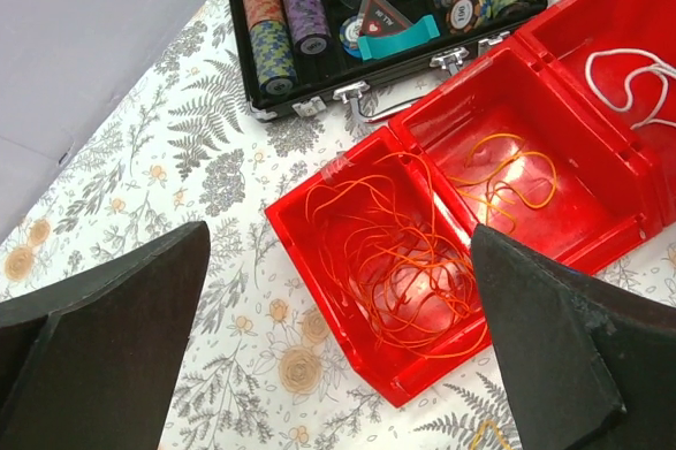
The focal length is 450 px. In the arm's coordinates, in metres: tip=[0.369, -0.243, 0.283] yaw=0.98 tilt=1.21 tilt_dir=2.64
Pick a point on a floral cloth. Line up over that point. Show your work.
Floral cloth: at (181, 154)
Where the gripper would land: (415, 296)
Error right in the image ~ -0.246 m
Error up in the image ~ 0.154 m
Image right, in the arm's axes = (cos(yaw), sin(yaw)) = (cos(0.98), sin(0.98)) = (0.557, 0.830)
Image up, in the arm's axes = (-sin(yaw), cos(yaw)) = (-0.830, 0.557)
Move = error right * image right + error up * image up = -0.246 * (0.557, 0.830) + 0.154 * (-0.830, 0.557) = (-0.265, -0.118) m
Goal = tip + move = (0.369, -0.243) + (-0.265, -0.118) = (0.104, -0.361) m
Length of the move = sqrt((-0.265)**2 + (-0.118)**2) = 0.290 m
Lined up already (within 0.02 m)? 0.290 >= 0.02, so no
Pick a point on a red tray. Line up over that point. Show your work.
Red tray: at (628, 182)
Where the gripper would land: (415, 296)
Error right in the image ~ 0.157 m
Error up in the image ~ 0.069 m
Image right, in the arm's axes = (cos(yaw), sin(yaw)) = (cos(0.98), sin(0.98)) = (0.557, 0.830)
Image up, in the arm's axes = (-sin(yaw), cos(yaw)) = (-0.830, 0.557)
Move = error right * image right + error up * image up = 0.157 * (0.557, 0.830) + 0.069 * (-0.830, 0.557) = (0.030, 0.169) m
Goal = tip + move = (0.369, -0.243) + (0.030, 0.169) = (0.399, -0.074) m
Length of the move = sqrt(0.030**2 + 0.169**2) = 0.172 m
Lined up already (within 0.02 m)? 0.172 >= 0.02, so no
